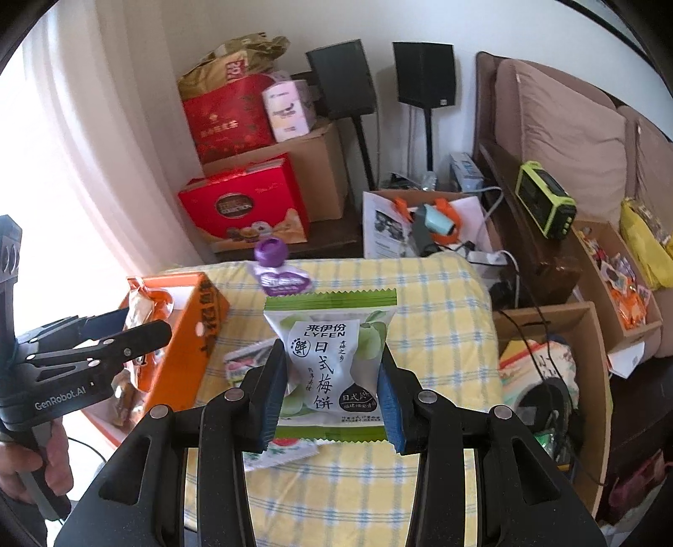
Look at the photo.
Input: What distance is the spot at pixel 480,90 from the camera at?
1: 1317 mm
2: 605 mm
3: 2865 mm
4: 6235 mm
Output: 2
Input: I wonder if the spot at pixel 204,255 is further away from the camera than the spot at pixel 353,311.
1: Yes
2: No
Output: 1
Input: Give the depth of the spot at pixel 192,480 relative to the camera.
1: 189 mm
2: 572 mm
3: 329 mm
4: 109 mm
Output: 1
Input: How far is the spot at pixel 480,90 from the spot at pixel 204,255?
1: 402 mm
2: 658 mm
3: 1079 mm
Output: 3
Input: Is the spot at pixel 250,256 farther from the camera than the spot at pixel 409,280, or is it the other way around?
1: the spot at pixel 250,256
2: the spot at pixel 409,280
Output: 1
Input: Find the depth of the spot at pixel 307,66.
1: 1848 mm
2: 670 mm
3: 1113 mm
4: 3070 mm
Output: 2
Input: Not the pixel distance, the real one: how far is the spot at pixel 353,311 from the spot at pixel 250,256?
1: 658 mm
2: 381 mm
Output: 1
